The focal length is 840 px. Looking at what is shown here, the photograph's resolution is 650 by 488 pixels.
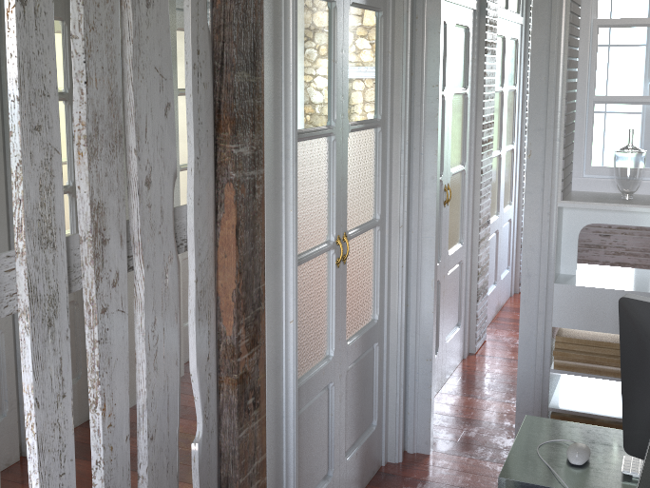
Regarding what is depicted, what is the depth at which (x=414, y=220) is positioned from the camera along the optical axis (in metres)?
3.71

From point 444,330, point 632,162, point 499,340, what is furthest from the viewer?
point 499,340

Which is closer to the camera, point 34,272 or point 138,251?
point 34,272

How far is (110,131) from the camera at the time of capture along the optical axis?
1773 millimetres

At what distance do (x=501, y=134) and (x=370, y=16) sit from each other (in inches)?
111

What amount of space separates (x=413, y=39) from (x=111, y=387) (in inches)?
88.9

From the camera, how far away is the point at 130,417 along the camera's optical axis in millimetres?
4298

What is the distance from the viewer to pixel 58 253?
1.65m

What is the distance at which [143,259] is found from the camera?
1930 mm

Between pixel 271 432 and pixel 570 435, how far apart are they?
86cm

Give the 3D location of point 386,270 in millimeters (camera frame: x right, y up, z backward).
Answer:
(262, -113, -3622)

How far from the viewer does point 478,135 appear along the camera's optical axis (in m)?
5.04

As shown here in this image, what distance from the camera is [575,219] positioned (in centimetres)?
365

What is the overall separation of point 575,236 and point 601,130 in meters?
0.48

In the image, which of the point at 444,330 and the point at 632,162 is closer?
the point at 632,162

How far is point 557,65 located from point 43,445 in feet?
8.27

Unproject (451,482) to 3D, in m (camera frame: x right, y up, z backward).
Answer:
(0.54, -1.02, -3.65)

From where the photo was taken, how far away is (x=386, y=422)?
3.77 metres

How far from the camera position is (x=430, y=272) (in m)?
3.75

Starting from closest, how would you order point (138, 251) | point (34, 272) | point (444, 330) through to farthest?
1. point (34, 272)
2. point (138, 251)
3. point (444, 330)

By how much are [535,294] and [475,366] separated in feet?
5.16

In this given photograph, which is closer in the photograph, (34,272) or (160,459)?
(34,272)

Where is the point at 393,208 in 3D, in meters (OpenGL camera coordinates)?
(0.29, 0.15, -3.60)
